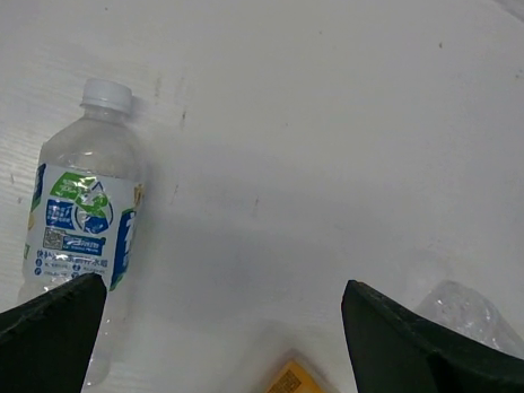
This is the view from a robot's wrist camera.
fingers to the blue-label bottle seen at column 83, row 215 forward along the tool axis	94 millimetres.
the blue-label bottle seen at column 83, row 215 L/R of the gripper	Left.
